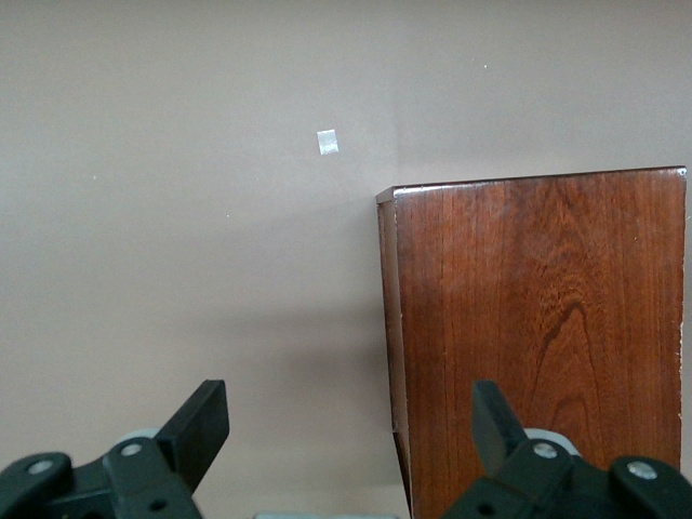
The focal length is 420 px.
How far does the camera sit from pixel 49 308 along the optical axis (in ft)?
1.883

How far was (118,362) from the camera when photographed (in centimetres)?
58.5

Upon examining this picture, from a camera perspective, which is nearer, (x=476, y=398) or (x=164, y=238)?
(x=476, y=398)

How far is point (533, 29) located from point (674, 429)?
1.610 feet

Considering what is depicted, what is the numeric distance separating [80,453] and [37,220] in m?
0.337

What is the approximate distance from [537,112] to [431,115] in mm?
142

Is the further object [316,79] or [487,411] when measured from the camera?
[316,79]

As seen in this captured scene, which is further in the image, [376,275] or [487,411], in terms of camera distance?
[376,275]

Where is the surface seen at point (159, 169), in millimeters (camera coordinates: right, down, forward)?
(-252, -126, 554)

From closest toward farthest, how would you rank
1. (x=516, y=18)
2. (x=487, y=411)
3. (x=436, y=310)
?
(x=487, y=411) < (x=436, y=310) < (x=516, y=18)

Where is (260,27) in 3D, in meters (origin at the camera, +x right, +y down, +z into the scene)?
(-0.115, -0.305, 0.536)

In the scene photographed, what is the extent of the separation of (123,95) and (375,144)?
335mm

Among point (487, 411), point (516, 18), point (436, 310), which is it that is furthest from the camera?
point (516, 18)

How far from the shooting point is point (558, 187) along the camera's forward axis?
1.181 feet

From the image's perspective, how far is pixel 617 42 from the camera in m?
0.547

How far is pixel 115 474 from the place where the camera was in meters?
0.103

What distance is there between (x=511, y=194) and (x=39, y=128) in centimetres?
59.0

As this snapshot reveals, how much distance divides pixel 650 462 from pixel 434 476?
0.321 meters

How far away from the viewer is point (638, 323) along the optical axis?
37.6 centimetres

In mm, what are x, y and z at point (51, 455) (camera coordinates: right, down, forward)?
(-76, 49, 106)

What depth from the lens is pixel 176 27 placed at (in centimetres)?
53.4

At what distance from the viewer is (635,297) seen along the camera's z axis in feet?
1.225

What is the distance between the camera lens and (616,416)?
1.269 feet
